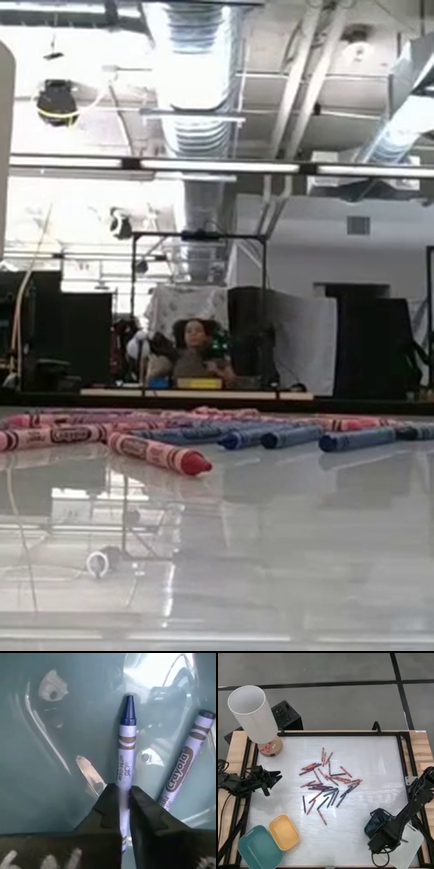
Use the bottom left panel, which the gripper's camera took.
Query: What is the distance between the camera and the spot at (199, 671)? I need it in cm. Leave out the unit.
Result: 8.9
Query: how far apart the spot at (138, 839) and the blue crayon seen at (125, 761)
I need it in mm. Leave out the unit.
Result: 36
